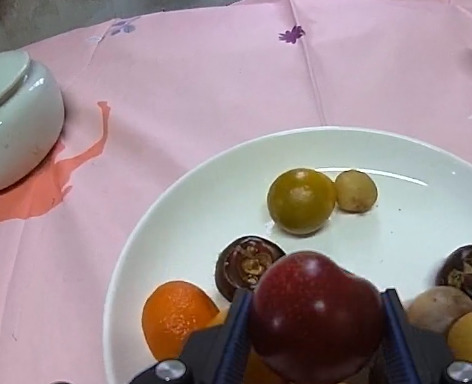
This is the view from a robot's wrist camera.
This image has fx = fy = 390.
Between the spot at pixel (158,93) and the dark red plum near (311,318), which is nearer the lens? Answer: the dark red plum near (311,318)
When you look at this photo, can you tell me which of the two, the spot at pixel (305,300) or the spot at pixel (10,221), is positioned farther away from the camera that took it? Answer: the spot at pixel (10,221)
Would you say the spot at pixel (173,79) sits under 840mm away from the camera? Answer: yes
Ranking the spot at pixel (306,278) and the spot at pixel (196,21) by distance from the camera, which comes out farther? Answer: the spot at pixel (196,21)
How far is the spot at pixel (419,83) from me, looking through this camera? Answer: 326mm
